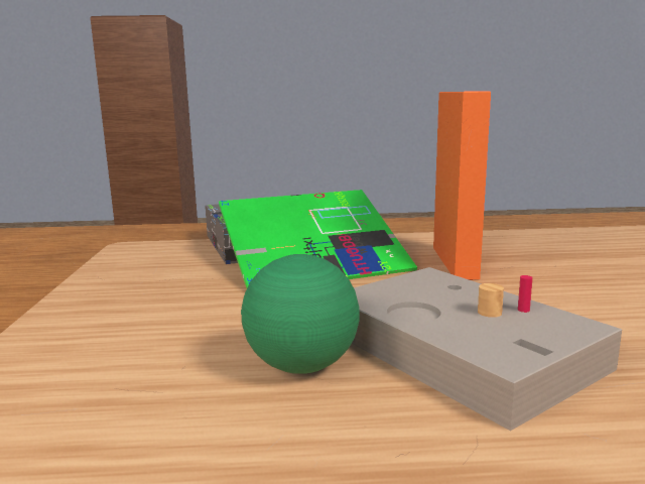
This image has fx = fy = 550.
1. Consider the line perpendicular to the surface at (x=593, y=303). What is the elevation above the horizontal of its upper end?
90°.
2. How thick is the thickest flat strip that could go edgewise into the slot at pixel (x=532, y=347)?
0.7 cm.
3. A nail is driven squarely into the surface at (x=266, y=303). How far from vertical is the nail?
63°.
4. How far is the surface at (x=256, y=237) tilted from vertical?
68°.
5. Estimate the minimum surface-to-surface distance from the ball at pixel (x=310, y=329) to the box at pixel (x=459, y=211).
13.5 cm.
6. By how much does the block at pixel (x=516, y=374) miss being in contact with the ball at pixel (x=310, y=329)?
0.8 cm.
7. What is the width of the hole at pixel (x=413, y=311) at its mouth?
2.7 cm.
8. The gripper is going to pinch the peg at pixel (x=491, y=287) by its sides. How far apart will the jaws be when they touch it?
1.2 cm.
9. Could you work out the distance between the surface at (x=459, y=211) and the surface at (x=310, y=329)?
18.3 cm.
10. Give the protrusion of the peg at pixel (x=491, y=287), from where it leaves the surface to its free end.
1.4 cm.
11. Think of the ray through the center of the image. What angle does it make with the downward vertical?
75°.
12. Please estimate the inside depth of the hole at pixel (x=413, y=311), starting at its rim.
0.3 cm.
